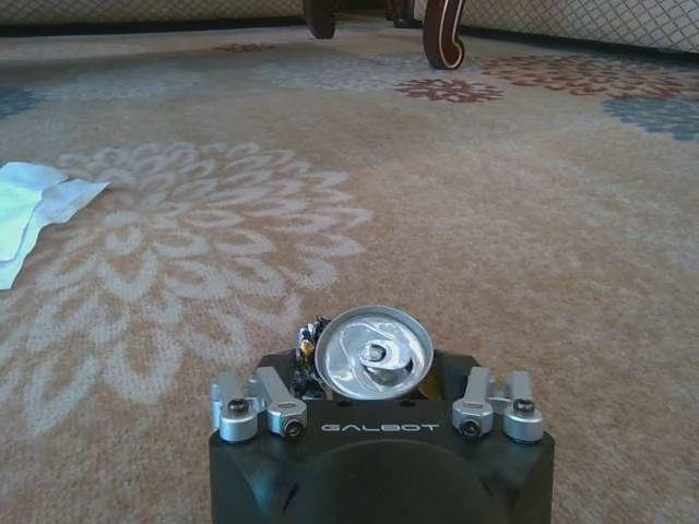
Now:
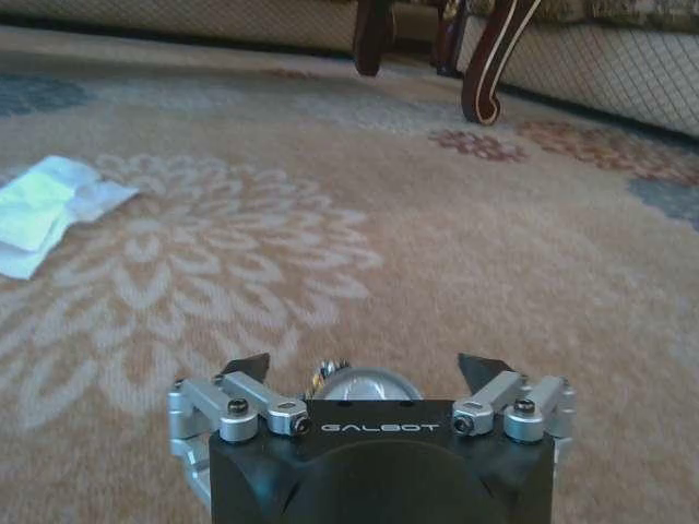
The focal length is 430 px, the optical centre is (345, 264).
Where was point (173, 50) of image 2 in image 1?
[118, 41]
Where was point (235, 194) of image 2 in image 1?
[210, 174]
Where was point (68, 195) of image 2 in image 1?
[35, 200]
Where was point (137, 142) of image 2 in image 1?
[98, 137]
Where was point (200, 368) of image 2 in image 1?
[205, 347]
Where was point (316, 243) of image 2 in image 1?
[301, 209]
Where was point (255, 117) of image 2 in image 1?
[216, 95]
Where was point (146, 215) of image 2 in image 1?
[121, 208]
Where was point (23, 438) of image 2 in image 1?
[35, 444]
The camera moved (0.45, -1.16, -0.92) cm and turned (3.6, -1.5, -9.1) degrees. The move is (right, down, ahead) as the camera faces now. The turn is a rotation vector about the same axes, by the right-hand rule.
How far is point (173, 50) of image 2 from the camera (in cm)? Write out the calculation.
Match in image 1: (118, 41)
Lens distortion: small
Without the rotation = (118, 41) rotated by (-3.6, 1.5, 9.1) degrees = (173, 46)
Shift in y = 46 - 50 = -4 px, too small to triangulate
Depth ≈ 156.6 cm
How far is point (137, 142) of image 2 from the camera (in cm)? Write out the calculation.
Match in image 1: (98, 137)
Lens distortion: small
Without the rotation = (98, 137) rotated by (-3.6, 1.5, 9.1) degrees = (137, 132)
Shift in y = 132 - 142 = -10 px
Pixels from centre = 132 - 264 = -132 px
Depth = (focal length * move down - pixels from centre * move ahead) / shift = (430 * (-1.16) - (-132) * (-0.92)) / (-10) = (-498.8 - 121.44) / (-10) = -620.24 / (-10) = 62.0 cm
